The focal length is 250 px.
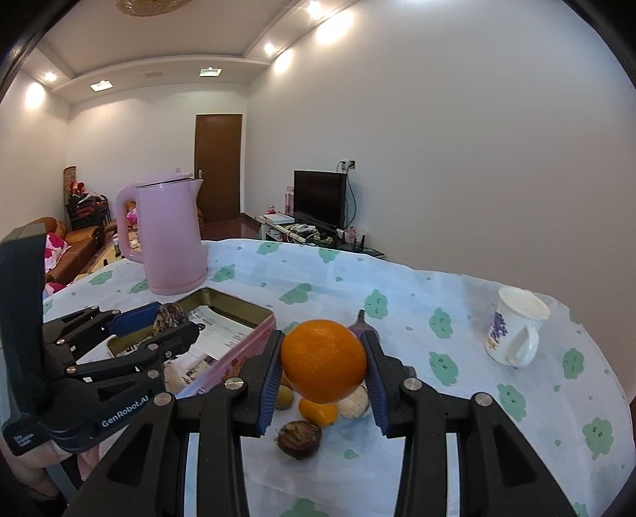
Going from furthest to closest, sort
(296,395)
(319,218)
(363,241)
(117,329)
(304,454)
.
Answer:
1. (319,218)
2. (363,241)
3. (296,395)
4. (304,454)
5. (117,329)

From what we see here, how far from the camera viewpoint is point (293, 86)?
2251 mm

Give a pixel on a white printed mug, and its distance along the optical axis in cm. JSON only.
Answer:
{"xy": [515, 332], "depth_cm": 25.6}

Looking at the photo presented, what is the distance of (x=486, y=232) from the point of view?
41.49 inches

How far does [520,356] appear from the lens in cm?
24.3

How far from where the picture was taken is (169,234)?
38.3cm

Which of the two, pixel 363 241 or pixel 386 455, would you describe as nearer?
pixel 386 455

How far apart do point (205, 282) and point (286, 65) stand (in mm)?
3300

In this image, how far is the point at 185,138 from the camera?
3.263 m

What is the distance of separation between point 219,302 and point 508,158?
134.2cm

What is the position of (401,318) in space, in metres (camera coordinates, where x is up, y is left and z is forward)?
(-0.075, -0.136, 0.396)

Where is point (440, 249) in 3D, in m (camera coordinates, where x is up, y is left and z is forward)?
(0.148, -0.704, 1.318)

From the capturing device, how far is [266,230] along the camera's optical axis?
2.515 m

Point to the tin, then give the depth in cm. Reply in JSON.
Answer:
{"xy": [239, 350], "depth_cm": 25.0}

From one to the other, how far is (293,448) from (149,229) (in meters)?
0.426

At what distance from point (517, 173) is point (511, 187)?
84 millimetres

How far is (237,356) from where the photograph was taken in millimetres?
249

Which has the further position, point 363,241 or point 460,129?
point 363,241

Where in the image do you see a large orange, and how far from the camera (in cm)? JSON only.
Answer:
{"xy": [324, 360], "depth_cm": 9.3}

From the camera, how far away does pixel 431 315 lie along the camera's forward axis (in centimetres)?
39.4
